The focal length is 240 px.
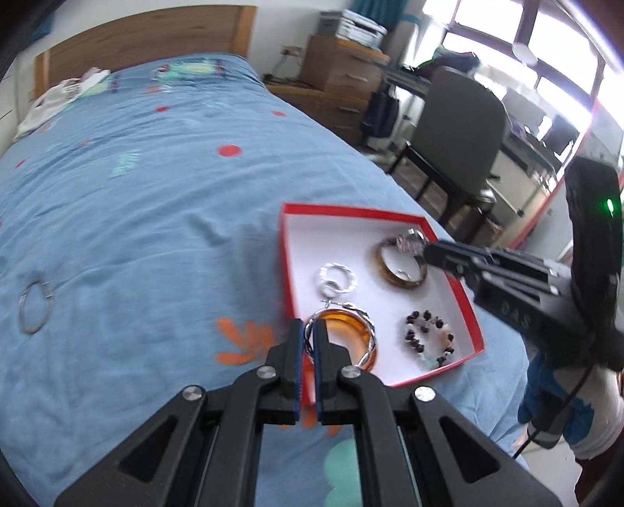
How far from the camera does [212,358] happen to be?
0.175 metres

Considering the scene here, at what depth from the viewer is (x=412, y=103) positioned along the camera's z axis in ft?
4.402

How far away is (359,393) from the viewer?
0.213ft

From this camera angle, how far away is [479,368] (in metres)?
0.214

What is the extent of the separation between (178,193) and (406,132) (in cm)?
181.1

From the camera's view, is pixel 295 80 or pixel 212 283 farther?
pixel 295 80

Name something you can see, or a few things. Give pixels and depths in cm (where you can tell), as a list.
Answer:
- wooden headboard [148,35]
- dark-and-pale beaded bracelet [429,339]
- brown ring-shaped bangle [401,265]
- grey chair [460,129]: 66.8 cm
- thin twisted silver bangle [307,335]
- thin silver hoop [35,307]

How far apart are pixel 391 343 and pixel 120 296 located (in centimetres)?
27.5

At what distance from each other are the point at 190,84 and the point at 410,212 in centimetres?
102.1

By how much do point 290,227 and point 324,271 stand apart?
0.067 m

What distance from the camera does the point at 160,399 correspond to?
0.140m

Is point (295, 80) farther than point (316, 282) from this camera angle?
Yes

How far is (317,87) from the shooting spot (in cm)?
133.5

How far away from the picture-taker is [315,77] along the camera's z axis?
4.313 ft

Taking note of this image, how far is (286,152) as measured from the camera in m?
0.411

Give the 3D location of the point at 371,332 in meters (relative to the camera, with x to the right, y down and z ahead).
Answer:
(0.060, 0.067, 0.219)

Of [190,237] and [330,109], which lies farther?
[330,109]

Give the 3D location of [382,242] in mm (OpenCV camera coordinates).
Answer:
(94, -26, 297)
